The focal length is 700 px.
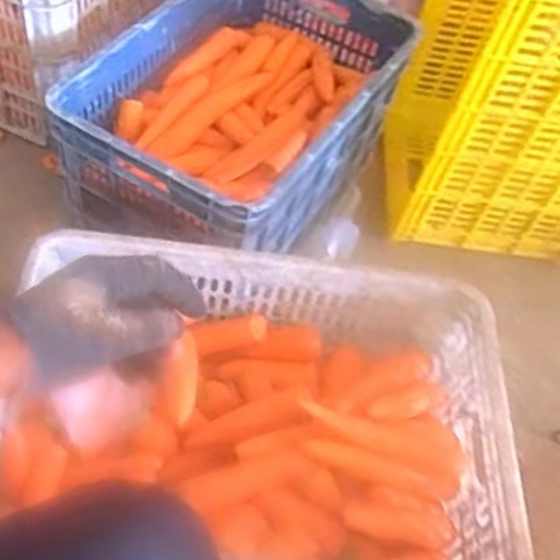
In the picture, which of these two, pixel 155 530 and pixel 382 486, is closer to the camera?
pixel 155 530

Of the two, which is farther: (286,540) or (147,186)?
(147,186)

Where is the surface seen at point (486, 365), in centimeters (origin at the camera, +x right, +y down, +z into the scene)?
(21.8, 9.4, 79.2)

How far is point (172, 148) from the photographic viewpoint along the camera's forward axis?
1064 mm

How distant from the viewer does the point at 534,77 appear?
0.984 meters

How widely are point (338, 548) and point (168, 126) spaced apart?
67.0 centimetres

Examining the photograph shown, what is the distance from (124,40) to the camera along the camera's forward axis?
1048 millimetres

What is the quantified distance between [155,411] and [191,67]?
66.1cm

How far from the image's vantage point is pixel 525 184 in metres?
1.136

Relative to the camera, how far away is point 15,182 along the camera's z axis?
1170mm

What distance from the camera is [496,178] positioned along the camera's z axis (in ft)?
3.712

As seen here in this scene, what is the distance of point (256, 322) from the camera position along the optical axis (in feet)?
2.908

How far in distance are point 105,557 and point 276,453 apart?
1.344 ft

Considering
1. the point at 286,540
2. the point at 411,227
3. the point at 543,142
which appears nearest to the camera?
the point at 286,540

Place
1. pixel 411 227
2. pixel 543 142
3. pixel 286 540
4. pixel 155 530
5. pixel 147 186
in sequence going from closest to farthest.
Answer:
pixel 155 530 → pixel 286 540 → pixel 147 186 → pixel 543 142 → pixel 411 227

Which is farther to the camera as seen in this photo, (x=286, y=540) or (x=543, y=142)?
(x=543, y=142)

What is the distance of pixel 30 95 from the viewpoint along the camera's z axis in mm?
1195

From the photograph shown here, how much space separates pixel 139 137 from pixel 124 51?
0.438 feet

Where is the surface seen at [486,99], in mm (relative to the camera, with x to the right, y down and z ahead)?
(274, -244, 1008)

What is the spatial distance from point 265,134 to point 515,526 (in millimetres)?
637

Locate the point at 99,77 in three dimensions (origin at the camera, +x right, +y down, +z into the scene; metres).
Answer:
(-0.271, -0.302, 1.025)

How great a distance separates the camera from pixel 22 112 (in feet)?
4.062

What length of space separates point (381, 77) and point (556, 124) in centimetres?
25.2
